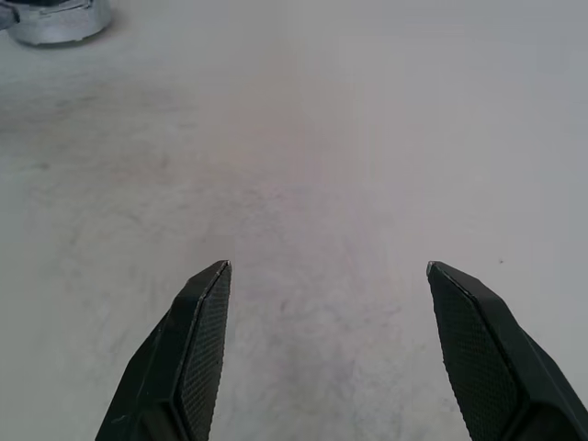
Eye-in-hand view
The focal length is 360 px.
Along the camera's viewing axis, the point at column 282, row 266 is 18.1 centimetres out.
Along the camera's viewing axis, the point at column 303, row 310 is 16.5 centimetres out.
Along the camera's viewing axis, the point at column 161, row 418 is 6.2 centimetres out.
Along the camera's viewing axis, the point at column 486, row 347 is 7.2 centimetres out.
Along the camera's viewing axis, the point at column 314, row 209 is 20.9 centimetres out.
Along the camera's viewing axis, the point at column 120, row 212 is 20.3 centimetres out.
